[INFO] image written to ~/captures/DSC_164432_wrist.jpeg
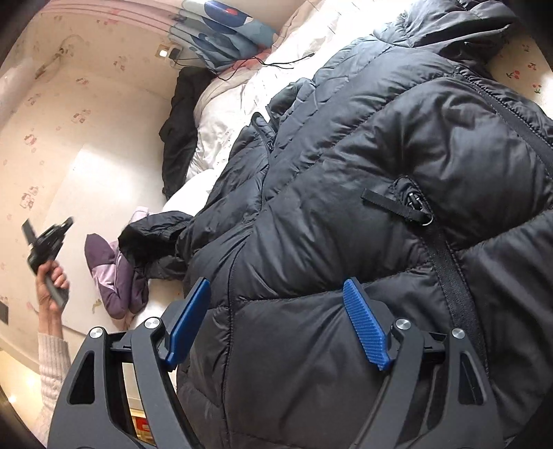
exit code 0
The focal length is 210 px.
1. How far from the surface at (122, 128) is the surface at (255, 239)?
Roughly 1226 mm
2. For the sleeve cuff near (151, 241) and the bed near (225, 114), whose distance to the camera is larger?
The bed
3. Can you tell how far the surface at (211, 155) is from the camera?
Roughly 685 mm
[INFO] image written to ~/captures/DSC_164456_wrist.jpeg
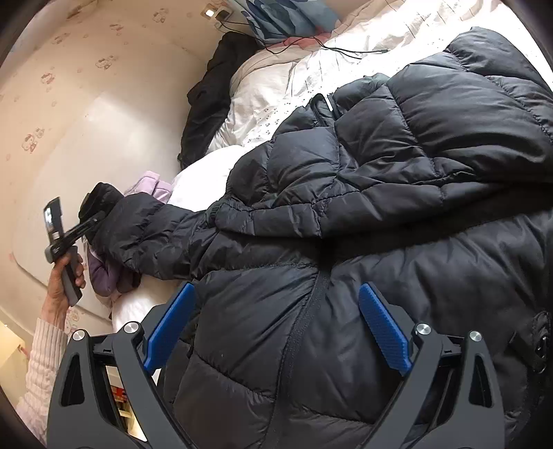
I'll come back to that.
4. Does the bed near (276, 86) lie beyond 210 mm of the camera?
Yes
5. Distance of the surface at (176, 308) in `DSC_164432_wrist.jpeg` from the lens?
Roughly 82 mm
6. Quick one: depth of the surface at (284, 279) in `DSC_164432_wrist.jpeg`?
Roughly 162 mm
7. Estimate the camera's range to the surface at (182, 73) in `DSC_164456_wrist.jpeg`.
Roughly 828 mm
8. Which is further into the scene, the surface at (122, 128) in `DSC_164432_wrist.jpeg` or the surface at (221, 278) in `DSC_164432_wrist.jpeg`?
The surface at (122, 128) in `DSC_164432_wrist.jpeg`
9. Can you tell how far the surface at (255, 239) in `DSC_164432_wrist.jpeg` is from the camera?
Roughly 204 mm
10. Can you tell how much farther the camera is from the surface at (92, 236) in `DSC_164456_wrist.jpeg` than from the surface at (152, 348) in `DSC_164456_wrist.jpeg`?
Roughly 330 mm
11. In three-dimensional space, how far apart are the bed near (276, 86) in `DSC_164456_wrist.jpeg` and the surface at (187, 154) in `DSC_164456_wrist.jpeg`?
Roughly 376 mm
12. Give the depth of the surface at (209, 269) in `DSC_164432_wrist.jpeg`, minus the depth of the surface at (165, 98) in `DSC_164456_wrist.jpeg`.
-548 mm
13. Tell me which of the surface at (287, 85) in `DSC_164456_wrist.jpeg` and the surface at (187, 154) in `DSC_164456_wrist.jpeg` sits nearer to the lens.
The surface at (287, 85) in `DSC_164456_wrist.jpeg`
